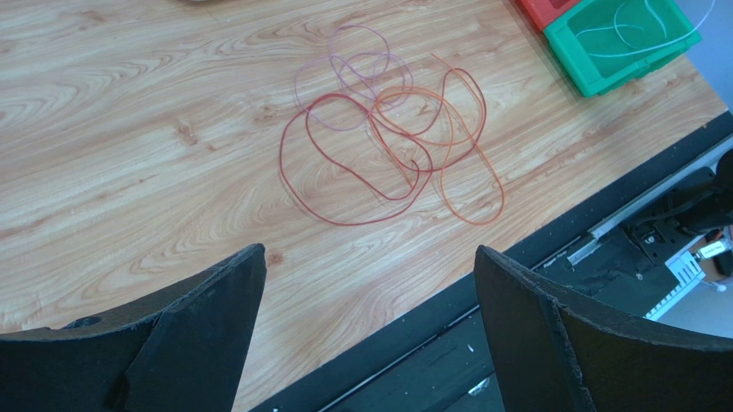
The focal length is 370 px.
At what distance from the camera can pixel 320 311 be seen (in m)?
0.379

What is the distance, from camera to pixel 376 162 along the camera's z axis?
44.3 centimetres

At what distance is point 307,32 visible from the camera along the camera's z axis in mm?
478

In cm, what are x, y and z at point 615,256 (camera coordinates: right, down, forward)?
(31.2, 6.1, 47.2)

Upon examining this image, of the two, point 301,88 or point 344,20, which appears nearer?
point 301,88

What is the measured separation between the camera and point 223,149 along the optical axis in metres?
0.408

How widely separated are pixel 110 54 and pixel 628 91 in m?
0.712

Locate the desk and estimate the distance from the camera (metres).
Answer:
(129, 171), 0.379 metres

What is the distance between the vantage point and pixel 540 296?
0.091 meters

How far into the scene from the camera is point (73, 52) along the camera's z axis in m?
0.404

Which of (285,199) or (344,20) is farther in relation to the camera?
(344,20)

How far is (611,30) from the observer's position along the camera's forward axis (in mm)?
593

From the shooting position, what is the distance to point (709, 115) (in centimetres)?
59.7

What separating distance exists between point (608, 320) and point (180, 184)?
0.401 m

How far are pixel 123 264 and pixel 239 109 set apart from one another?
7.96 inches

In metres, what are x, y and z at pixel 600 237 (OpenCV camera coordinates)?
(0.298, 0.036, 0.480)

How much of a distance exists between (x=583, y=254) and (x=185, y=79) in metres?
0.524

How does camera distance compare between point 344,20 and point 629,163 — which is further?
point 629,163
